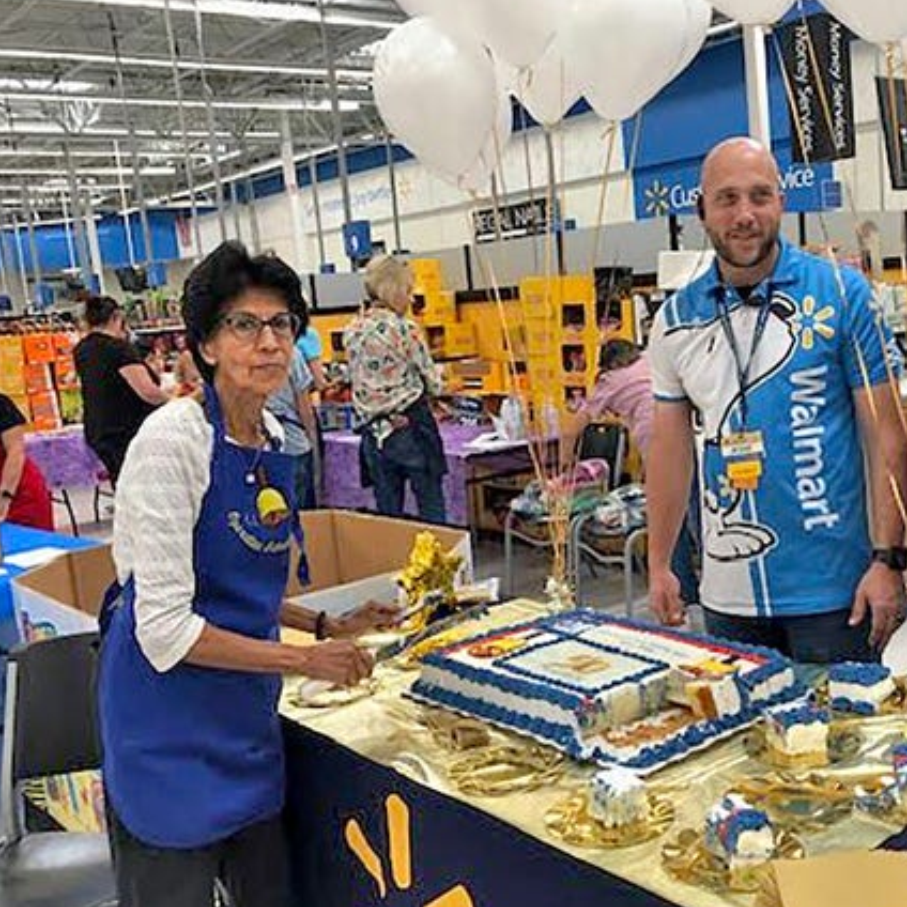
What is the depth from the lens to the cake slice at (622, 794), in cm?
133.9
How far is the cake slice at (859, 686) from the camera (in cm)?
163.2
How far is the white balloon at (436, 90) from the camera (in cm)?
256.6
